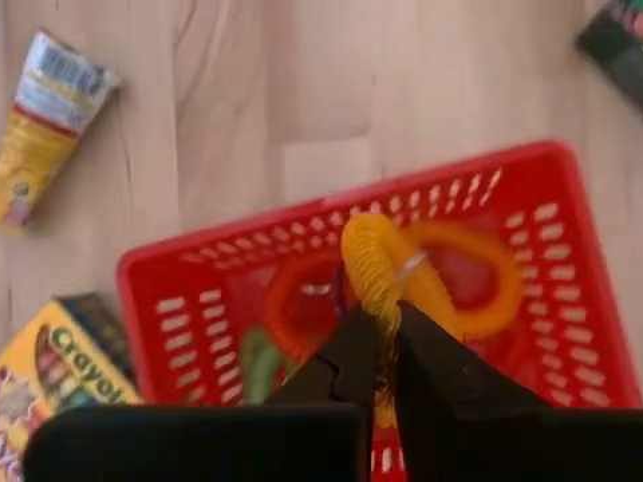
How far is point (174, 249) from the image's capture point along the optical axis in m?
0.15

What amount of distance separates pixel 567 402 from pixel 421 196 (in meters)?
0.09

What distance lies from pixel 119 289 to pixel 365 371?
0.368 ft

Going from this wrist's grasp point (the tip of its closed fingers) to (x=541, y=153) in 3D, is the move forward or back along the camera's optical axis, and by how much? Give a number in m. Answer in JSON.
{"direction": "forward", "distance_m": 0.019}

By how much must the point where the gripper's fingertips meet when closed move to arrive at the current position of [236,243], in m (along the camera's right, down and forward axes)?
(-0.047, -0.019, 0.049)

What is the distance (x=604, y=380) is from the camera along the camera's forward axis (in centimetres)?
12.8

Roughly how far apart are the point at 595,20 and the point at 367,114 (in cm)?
9.6

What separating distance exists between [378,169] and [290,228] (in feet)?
0.20

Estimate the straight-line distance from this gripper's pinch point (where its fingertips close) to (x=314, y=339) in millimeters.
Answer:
75

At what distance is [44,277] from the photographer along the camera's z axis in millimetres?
224

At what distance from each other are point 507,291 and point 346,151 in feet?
0.30

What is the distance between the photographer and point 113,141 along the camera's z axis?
21.9cm

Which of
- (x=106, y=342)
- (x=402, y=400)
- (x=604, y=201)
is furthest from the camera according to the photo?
(x=106, y=342)

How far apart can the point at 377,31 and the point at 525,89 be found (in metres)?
0.07

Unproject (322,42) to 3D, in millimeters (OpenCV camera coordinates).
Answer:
(1, -91, 200)

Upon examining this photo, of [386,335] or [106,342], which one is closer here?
[386,335]

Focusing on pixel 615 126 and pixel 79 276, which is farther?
pixel 79 276

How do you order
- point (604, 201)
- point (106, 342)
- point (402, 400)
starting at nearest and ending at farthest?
1. point (402, 400)
2. point (604, 201)
3. point (106, 342)

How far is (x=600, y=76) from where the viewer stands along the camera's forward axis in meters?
0.18

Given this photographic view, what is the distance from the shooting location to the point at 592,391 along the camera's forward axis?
13.6cm

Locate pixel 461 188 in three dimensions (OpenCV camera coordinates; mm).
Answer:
(48, -18, 146)

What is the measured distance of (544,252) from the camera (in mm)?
148

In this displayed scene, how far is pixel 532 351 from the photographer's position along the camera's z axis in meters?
0.17

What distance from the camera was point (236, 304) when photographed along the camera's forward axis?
7.91 inches

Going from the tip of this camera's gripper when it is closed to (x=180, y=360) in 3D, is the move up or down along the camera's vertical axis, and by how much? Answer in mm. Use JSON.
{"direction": "down", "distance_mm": 26}

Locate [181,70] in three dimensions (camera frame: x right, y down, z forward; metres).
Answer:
(-0.067, -0.082, 0.213)

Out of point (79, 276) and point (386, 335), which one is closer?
point (386, 335)
